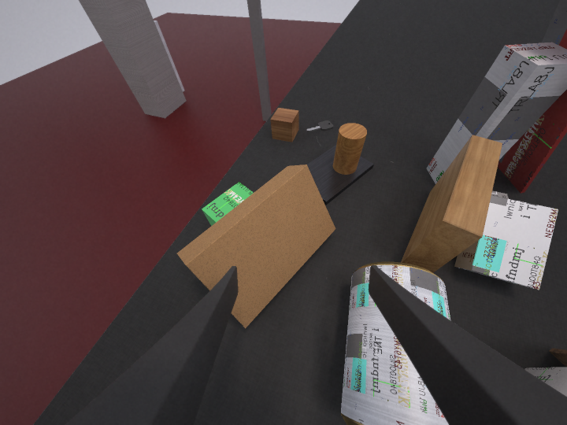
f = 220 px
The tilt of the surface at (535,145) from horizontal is 69°.
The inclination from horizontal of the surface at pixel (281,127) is 90°.
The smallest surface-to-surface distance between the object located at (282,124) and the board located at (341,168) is 0.06 meters.
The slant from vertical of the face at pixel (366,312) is 38°.
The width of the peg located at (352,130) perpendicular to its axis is 0.04 meters.
